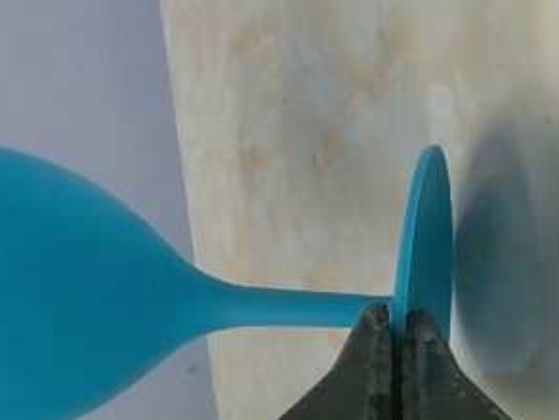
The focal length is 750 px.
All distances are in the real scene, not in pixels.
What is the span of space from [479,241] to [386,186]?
1.94 inches

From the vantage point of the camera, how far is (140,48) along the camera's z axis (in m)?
0.534

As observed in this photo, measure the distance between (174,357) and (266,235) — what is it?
0.739 feet

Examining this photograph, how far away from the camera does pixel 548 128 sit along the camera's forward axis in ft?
0.503

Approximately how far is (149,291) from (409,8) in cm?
10.2

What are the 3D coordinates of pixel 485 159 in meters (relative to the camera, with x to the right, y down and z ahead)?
(0.050, -0.012, 0.176)

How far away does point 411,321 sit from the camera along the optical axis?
0.432ft

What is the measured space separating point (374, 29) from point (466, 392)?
0.148 m

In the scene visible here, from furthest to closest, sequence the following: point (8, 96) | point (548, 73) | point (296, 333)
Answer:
1. point (8, 96)
2. point (296, 333)
3. point (548, 73)

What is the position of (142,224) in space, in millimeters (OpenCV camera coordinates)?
(-32, 4, 183)

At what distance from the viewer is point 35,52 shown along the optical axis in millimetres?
515

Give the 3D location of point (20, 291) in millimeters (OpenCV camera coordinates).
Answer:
(-53, 17, 163)

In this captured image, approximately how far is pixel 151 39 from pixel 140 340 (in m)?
0.397

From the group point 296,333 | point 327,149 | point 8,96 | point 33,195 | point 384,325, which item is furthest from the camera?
point 8,96

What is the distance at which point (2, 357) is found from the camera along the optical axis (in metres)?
0.164

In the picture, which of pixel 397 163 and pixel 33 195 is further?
pixel 397 163

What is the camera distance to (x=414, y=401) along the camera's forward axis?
0.094m

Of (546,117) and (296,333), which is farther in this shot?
(296,333)

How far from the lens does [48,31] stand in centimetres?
51.7

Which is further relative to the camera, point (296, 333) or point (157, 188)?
point (157, 188)

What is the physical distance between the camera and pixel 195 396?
53.9 centimetres

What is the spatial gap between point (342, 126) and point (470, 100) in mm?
76

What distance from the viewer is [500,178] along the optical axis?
0.562 feet
